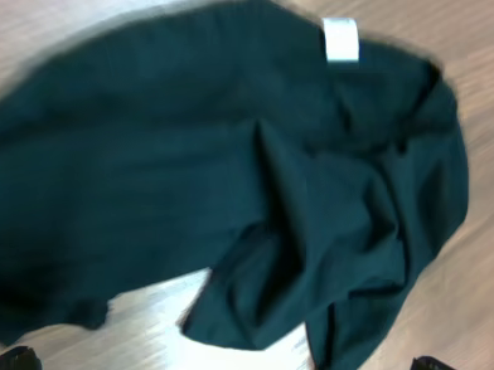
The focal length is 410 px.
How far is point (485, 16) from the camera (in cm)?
38.4
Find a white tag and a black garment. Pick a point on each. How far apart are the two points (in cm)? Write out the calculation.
White tag: pixel (342, 37), depth ≈ 32.9 cm
Black garment: pixel (190, 150), depth ≈ 29.8 cm
Offset in the image plane ≈ 15.4 cm
Depth offset = 32.9 - 29.8 = 3.1 cm
Total distance = sqrt(offset in the image plane^2 + depth offset^2) = sqrt(15.4^2 + 3.1^2) = 15.7 cm
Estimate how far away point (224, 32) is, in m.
0.317
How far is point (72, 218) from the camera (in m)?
0.287
